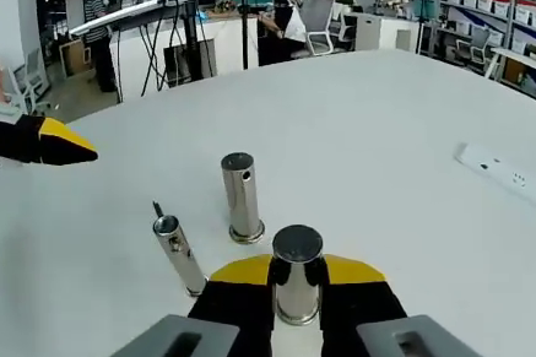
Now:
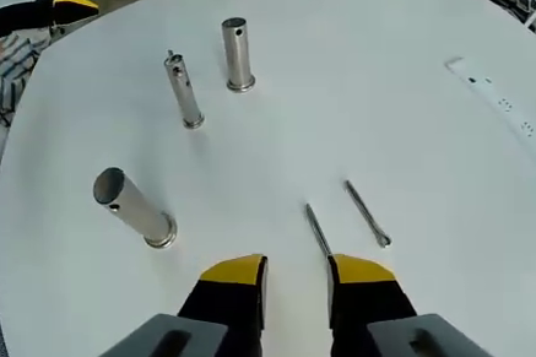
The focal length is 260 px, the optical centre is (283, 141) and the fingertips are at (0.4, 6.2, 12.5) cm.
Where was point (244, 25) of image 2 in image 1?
[252, 164]
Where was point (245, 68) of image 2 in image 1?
[254, 212]
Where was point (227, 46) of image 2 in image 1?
[229, 189]
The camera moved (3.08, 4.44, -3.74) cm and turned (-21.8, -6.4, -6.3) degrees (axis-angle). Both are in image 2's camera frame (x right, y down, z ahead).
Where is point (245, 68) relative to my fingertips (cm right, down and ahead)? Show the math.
Match in image 1: (254, 212)
Lens distortion: too large to triangulate
Depth ≈ 21.6 cm
Right of the camera ≈ -3.2 cm
Down from the camera ≈ -6.3 cm
From the fingertips = (right, down, depth) − fingertips = (-3.2, -6.3, 21.6) − (0.4, 6.2, 12.5) = (-3.6, -12.5, 9.1) cm
Between the fingers? no
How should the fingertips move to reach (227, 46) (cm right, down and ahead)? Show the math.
Match in image 1: (229, 189)
Lens distortion: too large to triangulate
Depth ≈ 19.8 cm
Right of the camera ≈ -4.6 cm
Down from the camera ≈ -7.8 cm
From the fingertips = (right, down, depth) − fingertips = (-4.6, -7.8, 19.8) − (0.4, 6.2, 12.5) = (-5.0, -14.0, 7.3) cm
Between the fingers? no
